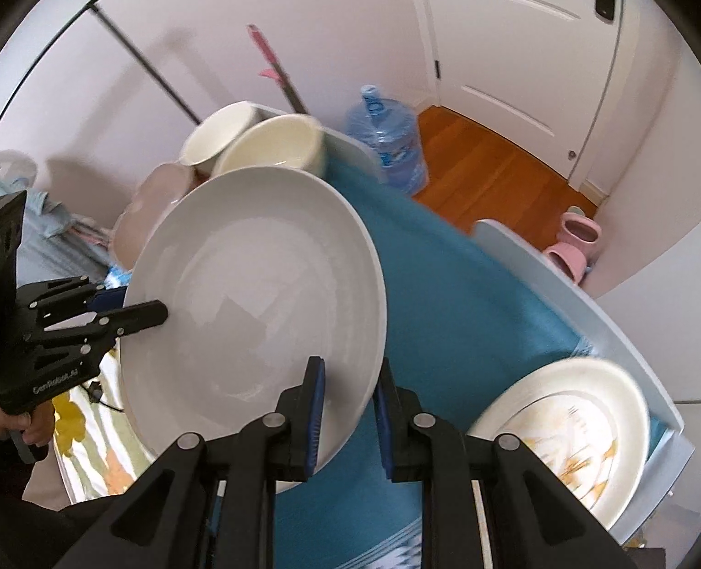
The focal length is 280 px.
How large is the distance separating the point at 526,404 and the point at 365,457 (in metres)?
0.120

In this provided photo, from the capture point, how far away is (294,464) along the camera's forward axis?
61 mm

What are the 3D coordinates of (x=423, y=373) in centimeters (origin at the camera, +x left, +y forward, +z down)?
(-5.3, 18.9, 6.3)

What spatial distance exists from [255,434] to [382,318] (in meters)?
0.058

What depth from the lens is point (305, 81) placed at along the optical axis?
0.792 m

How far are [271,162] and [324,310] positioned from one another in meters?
0.228

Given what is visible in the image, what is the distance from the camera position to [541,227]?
0.909 m

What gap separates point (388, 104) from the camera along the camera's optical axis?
0.787 metres

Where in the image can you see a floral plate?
[569,440]

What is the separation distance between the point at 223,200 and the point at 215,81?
2.539ft

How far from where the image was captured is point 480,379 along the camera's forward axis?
0.176 m

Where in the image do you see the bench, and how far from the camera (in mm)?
(459, 303), 199 mm

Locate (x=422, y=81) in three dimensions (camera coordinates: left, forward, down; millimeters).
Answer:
(-368, 1115, -1030)

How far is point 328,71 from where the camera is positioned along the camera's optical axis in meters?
0.811

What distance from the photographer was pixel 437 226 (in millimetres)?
224

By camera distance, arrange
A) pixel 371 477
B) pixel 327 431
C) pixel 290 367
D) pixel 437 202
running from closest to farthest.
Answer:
pixel 327 431, pixel 290 367, pixel 371 477, pixel 437 202

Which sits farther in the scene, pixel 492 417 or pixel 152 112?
pixel 152 112

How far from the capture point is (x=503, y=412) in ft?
0.487

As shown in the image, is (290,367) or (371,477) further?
(371,477)
